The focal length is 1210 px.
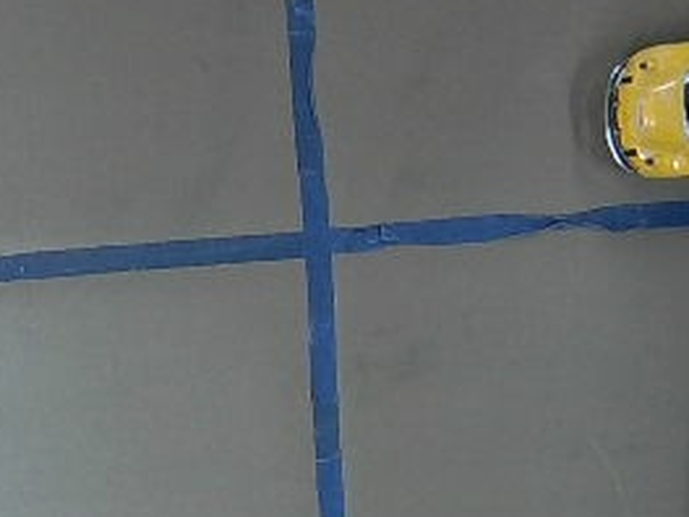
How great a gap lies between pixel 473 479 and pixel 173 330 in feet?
0.432

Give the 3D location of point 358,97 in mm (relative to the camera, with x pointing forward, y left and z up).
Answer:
(460, -5, 59)

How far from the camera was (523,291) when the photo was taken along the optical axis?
473mm

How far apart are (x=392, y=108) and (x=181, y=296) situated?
0.345ft

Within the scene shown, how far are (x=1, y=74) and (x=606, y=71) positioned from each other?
0.223 m

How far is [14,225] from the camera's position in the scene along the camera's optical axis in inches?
17.70

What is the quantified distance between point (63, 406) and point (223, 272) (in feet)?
0.263

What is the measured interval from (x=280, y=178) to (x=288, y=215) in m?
0.014

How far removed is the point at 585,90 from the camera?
0.469 meters

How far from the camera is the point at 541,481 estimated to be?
481mm

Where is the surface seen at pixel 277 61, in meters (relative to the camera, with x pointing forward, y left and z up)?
(0.455, 0.025, 0.072)

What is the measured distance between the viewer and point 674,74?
449 mm

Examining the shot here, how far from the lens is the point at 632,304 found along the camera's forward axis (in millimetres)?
478

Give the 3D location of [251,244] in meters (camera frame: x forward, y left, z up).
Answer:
(0.460, 0.035, 0.005)

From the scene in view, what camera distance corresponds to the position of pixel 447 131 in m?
0.465

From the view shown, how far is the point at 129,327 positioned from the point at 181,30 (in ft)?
0.366

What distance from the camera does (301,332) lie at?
465 millimetres

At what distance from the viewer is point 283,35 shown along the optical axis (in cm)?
45.5
